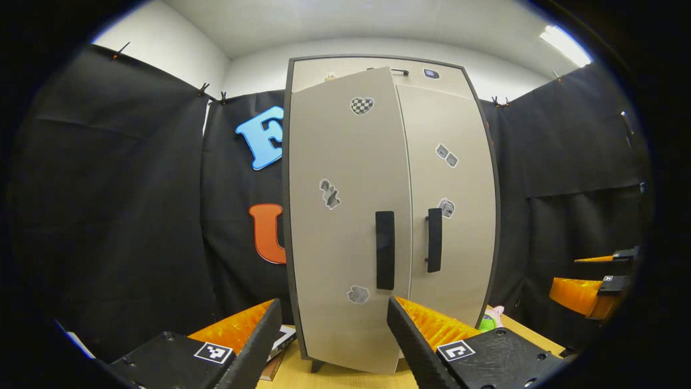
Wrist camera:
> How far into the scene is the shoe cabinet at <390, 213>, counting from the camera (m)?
0.349 m
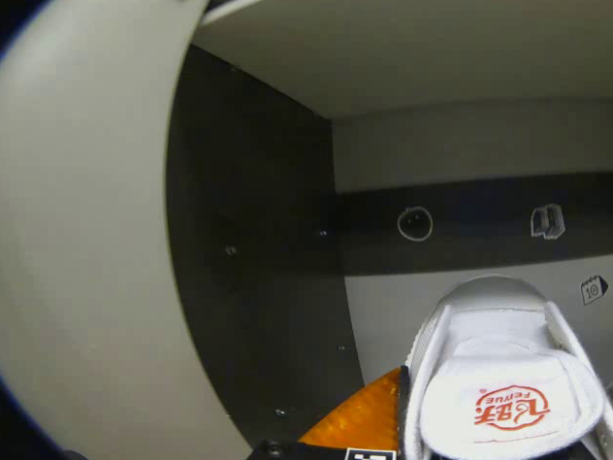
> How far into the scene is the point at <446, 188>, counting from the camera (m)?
0.333 m
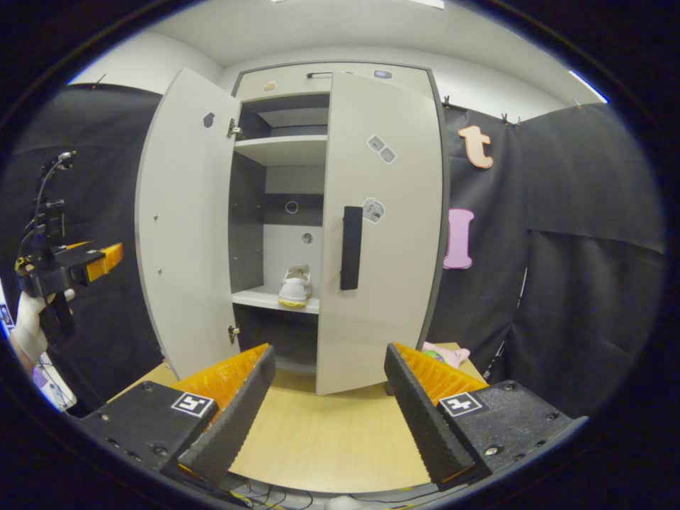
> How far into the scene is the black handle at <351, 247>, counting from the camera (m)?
0.381 m
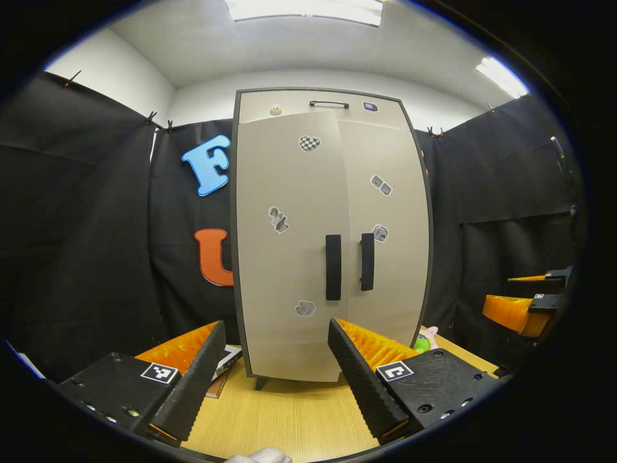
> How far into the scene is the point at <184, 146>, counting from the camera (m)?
0.896 m
